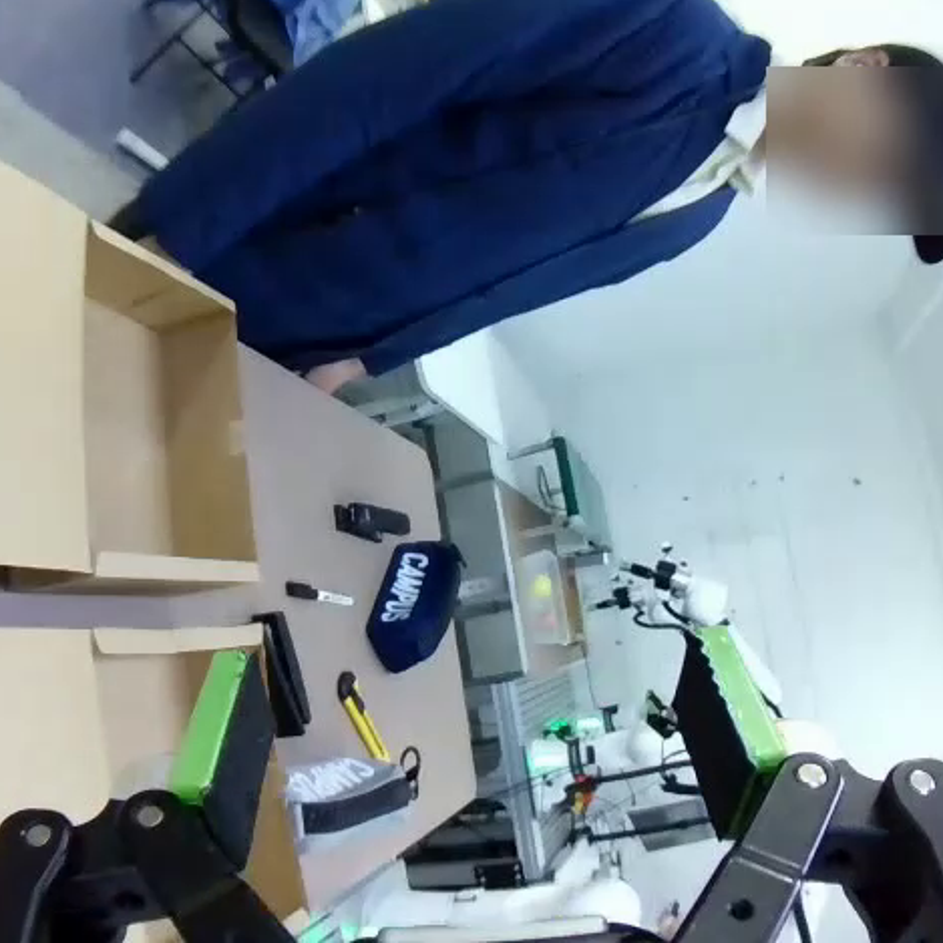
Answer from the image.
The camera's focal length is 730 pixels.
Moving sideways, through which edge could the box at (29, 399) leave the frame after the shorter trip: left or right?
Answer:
left
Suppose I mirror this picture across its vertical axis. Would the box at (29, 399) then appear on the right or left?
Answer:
right
